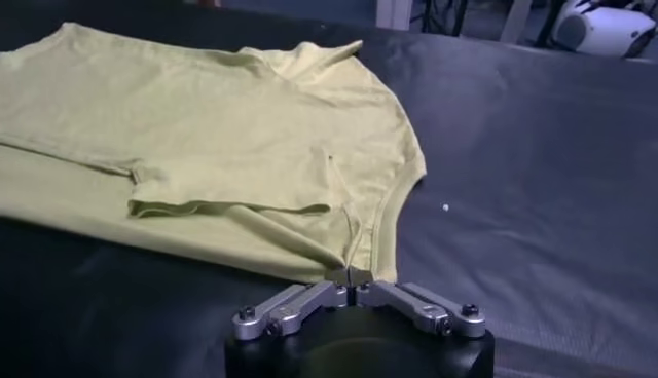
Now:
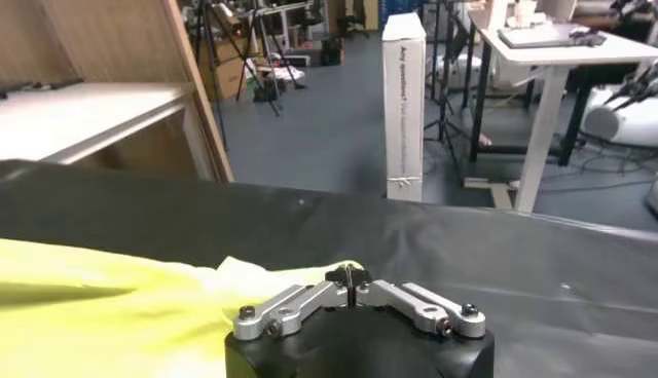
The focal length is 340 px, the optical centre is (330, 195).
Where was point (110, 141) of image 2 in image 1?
out of view
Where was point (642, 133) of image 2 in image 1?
[603, 43]
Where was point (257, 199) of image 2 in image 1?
[288, 23]
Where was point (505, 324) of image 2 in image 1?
[459, 84]
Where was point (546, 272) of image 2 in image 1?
[488, 66]
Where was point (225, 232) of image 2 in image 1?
[269, 39]
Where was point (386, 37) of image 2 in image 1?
out of view
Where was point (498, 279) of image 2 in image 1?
[458, 68]
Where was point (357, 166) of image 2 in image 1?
hidden
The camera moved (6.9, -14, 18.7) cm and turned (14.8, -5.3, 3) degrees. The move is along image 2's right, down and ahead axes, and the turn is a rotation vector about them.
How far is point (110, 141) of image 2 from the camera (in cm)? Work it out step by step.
Match in image 1: out of view, so can't triangulate
Depth ≈ 86.5 cm
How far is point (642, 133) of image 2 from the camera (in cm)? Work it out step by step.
Match in image 1: (603, 43)
Lens distortion: small
With the camera's turn undone = (603, 43) rotated by (-14.8, 5.3, -3) degrees = (626, 118)
Parallax in x = 626 - 642 = -16 px
Pixels from centre = 626 - 330 = 296 px
Depth = (focal length · move right - pixels from centre · move ahead) / parallax = (340 · 6.9 - 296 · 18.7) / (-16) = (2346 - 5535.2) / (-16) = -3189.2 / (-16) = 199.3 cm
